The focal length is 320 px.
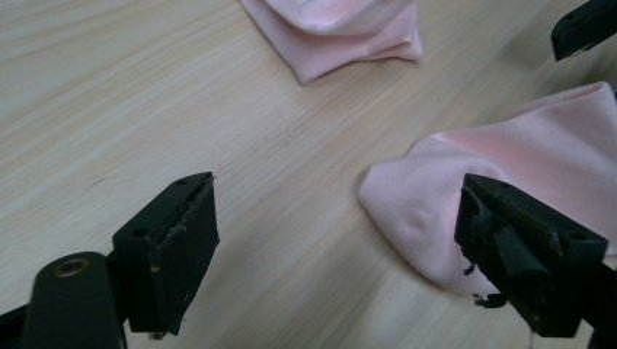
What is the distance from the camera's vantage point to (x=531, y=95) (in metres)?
0.189

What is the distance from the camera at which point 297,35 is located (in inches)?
6.18

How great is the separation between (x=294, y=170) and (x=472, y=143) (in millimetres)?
90

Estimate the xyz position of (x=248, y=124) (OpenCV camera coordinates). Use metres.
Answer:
(-0.027, -0.023, 0.143)

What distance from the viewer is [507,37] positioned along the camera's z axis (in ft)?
0.688

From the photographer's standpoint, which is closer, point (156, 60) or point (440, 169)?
point (440, 169)

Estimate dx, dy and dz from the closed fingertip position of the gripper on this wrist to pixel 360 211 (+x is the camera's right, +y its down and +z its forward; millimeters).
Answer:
(12, 8, 21)

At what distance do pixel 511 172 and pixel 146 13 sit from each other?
0.657 feet

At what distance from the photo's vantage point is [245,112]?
14.5 cm

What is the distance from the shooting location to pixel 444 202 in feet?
0.411

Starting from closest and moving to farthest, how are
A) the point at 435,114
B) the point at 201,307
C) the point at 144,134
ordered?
1. the point at 201,307
2. the point at 144,134
3. the point at 435,114

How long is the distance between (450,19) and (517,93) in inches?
2.56

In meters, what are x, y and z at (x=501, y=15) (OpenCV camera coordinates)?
(0.135, -0.112, 0.220)

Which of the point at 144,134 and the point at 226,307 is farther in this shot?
the point at 144,134

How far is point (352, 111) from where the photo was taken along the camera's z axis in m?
0.157

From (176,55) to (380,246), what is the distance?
0.129m

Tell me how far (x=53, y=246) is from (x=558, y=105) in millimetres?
216

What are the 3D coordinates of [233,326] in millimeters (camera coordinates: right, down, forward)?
(-26, 52, 108)

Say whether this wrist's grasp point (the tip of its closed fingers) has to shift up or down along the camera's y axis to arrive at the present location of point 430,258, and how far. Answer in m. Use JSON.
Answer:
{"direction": "down", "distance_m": 0.025}

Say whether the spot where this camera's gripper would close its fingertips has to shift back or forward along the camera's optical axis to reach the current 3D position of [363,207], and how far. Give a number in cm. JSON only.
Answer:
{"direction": "forward", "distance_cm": 2.3}

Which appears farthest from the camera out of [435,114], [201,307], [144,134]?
[435,114]

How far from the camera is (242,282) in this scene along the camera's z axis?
11.4cm

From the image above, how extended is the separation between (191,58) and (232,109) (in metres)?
0.035

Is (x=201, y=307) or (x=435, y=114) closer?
(x=201, y=307)

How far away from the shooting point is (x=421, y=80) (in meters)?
0.176

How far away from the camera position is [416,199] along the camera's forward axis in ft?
0.405

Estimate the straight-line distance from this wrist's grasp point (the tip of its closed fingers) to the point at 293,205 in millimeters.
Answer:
24
